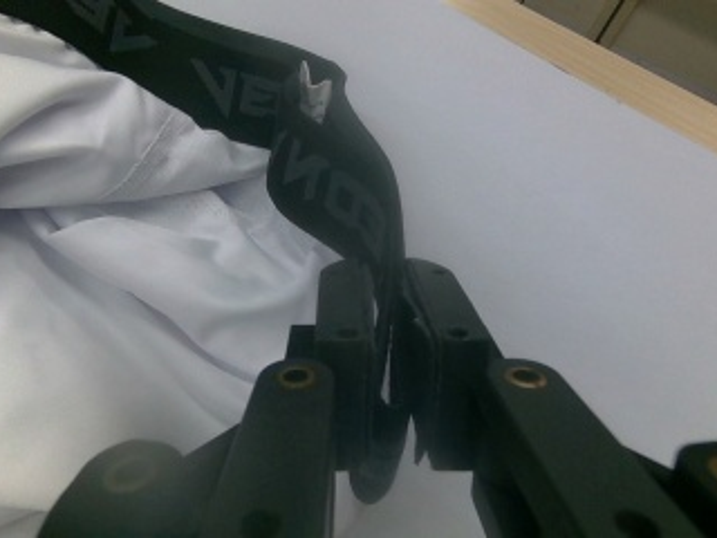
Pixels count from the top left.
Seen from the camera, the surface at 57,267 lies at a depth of 5.9 inches.
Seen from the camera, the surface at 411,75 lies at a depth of 10.4 inches.
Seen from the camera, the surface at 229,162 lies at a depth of 6.9 inches.
